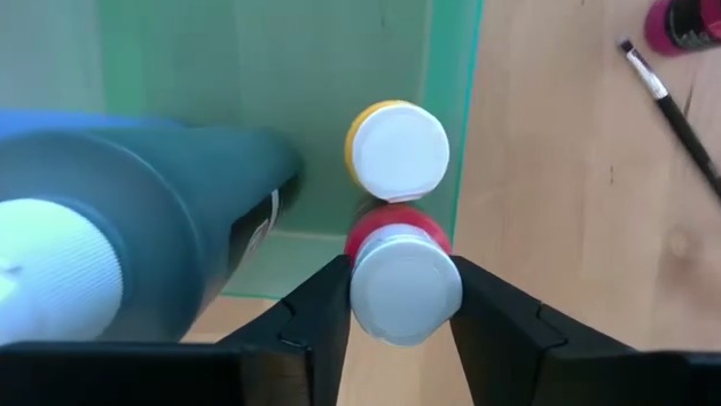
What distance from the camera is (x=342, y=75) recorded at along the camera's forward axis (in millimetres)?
192

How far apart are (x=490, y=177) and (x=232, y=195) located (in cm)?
15.2

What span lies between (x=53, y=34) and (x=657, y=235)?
34.4 centimetres

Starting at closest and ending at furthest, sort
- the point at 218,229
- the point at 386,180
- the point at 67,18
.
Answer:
the point at 218,229
the point at 386,180
the point at 67,18

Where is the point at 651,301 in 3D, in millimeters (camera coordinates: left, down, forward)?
(-177, 60, 221)

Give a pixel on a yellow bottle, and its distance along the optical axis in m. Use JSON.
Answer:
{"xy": [394, 148], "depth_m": 0.101}

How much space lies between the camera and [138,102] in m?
0.193

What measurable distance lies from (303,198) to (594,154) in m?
0.163

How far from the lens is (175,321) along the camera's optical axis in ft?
0.240

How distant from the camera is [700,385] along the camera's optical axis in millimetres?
34

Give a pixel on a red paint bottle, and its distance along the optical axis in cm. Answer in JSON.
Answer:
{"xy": [402, 240], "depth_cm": 8.6}

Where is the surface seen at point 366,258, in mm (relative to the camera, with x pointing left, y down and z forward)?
(-1, 13, 86)

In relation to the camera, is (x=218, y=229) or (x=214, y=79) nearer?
(x=218, y=229)

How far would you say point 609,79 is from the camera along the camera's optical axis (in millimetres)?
195

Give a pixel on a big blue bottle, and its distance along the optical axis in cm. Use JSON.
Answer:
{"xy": [132, 215], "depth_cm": 6.4}

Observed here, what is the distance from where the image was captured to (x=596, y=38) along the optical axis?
190 mm

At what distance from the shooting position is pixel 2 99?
19.1cm

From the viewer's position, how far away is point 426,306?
0.286 ft

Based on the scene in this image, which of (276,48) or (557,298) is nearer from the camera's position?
(276,48)

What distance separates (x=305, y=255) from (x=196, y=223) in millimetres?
141
